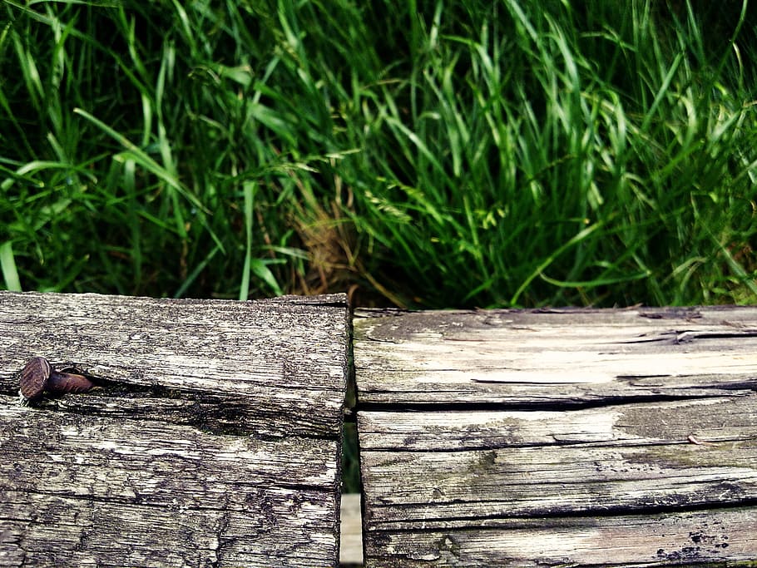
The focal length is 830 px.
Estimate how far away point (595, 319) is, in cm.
27.8
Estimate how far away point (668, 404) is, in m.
0.243
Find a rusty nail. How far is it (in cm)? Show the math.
Position in the image: (48, 380)
Endpoints: (21, 379), (94, 383)
Size in the image = sqrt((94 - 21)^2 + (383 - 379)^2) = 73 px
Actual size: about 1.9 cm
Depth = focal length * actual size / size in the image = 830 * 1.9 / 73 = 21.6 cm
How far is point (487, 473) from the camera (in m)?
0.220
